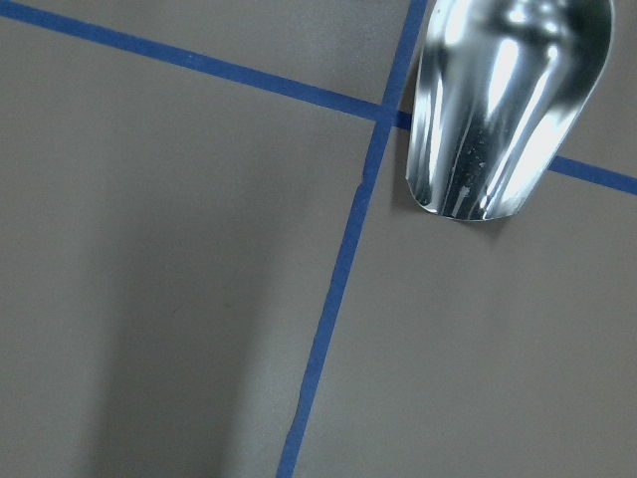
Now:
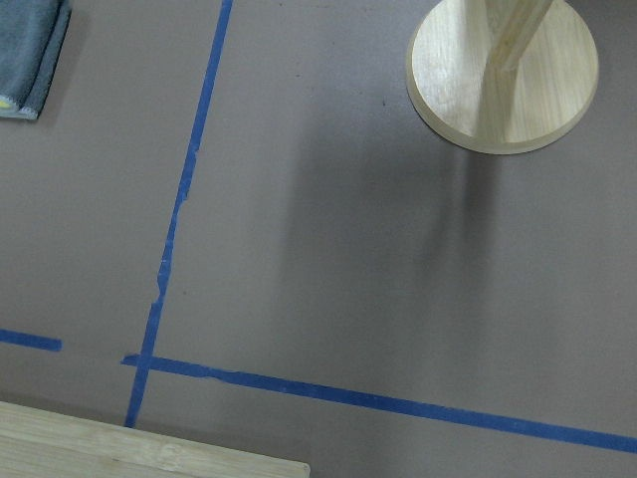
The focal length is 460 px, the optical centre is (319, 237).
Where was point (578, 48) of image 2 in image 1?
out of view
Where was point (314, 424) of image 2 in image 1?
out of view
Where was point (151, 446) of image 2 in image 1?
out of view
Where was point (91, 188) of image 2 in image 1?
out of view
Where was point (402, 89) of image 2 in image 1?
out of view
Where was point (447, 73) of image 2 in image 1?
out of view
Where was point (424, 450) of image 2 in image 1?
[81, 76]
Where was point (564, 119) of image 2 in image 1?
out of view
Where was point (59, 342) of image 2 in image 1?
out of view
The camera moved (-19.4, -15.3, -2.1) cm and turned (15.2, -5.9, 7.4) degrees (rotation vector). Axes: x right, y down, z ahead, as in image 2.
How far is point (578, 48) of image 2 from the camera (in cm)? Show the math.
In image 1: out of view, so can't triangulate
Depth ≈ 36.4 cm
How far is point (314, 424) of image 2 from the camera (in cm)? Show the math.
In image 1: out of view, so can't triangulate
Depth ≈ 33.6 cm
